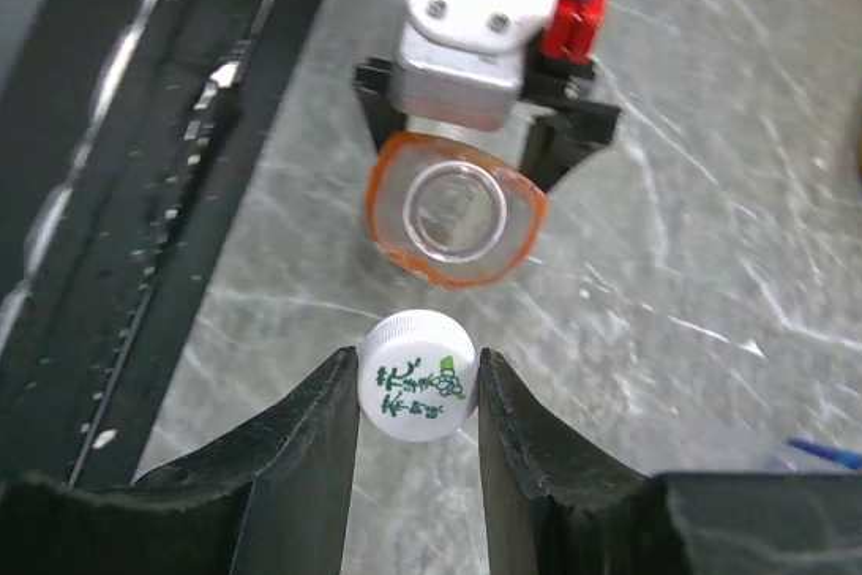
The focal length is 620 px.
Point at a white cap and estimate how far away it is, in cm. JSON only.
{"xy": [419, 356], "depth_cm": 14.3}
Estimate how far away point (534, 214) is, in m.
0.236
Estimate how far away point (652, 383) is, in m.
0.487
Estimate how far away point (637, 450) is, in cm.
48.0
